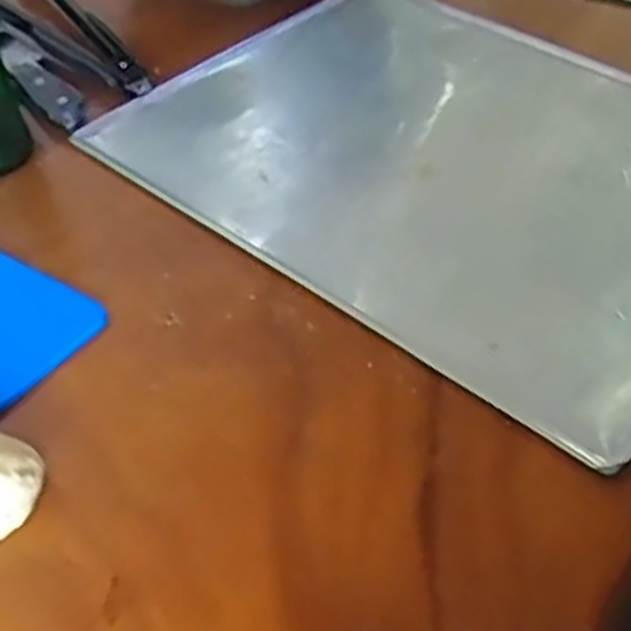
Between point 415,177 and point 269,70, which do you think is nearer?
point 415,177

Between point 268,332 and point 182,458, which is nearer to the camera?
point 182,458

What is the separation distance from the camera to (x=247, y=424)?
471 mm

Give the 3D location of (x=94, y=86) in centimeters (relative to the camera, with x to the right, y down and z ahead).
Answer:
(-16.7, -17.5, 70.6)

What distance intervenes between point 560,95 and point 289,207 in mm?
224

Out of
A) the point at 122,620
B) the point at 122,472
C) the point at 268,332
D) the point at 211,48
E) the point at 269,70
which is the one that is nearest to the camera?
the point at 122,620

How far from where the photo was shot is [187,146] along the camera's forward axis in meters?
0.667

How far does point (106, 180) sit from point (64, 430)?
21.7 cm

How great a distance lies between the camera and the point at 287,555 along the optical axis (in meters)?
0.420

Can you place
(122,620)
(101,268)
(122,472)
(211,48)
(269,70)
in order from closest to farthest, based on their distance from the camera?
(122,620) < (122,472) < (101,268) < (269,70) < (211,48)

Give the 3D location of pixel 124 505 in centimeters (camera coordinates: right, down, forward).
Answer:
(-9.0, 9.0, 45.1)

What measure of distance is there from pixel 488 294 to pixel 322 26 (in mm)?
352

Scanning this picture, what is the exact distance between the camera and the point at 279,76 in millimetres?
714

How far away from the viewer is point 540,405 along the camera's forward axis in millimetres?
451

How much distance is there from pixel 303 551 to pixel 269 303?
0.532ft

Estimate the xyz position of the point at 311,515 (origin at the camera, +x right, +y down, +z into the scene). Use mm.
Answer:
(-1, 94, 432)

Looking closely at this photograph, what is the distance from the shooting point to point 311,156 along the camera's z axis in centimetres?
65.2

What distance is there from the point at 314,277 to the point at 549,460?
183 millimetres

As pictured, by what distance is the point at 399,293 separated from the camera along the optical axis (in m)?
0.525

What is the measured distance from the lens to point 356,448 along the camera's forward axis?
45.5 centimetres

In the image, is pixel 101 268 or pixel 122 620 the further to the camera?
pixel 101 268

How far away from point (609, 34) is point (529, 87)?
0.192 meters

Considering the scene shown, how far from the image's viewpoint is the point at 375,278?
53.8 cm
